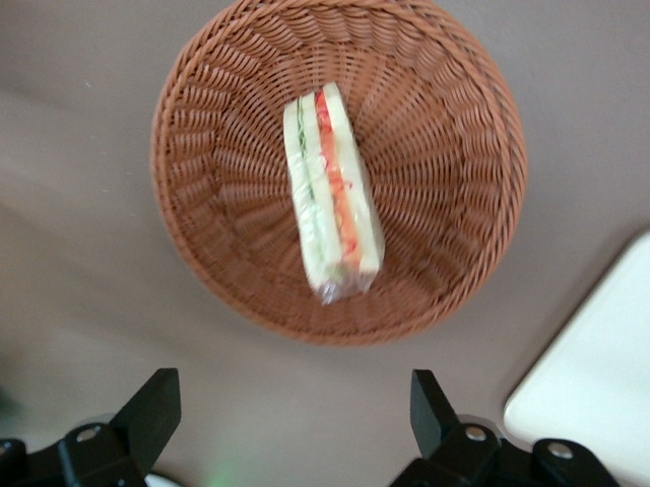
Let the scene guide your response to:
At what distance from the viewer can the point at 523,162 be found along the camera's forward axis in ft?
0.907

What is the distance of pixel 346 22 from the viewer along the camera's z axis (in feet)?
0.912

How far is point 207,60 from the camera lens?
0.289 m

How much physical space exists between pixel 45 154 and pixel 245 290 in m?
0.244

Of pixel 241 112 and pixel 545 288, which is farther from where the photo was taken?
pixel 545 288

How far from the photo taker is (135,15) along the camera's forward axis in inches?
12.83

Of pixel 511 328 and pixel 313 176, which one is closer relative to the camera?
pixel 313 176

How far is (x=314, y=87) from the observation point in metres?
0.315

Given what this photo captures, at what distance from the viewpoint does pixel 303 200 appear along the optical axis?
27.2 centimetres

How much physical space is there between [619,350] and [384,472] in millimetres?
311

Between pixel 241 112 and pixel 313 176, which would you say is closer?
pixel 313 176

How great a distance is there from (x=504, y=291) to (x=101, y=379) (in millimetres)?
505

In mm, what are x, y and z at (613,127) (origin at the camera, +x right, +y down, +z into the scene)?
(225, -96, 308)

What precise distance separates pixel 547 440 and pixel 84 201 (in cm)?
44.5

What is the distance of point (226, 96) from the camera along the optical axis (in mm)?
330

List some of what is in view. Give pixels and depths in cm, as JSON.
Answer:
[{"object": "basket", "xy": [446, 122], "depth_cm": 31.5}]

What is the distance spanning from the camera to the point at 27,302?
1.560 ft

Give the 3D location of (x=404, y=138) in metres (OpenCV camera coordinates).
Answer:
(0.063, -0.090, 0.322)
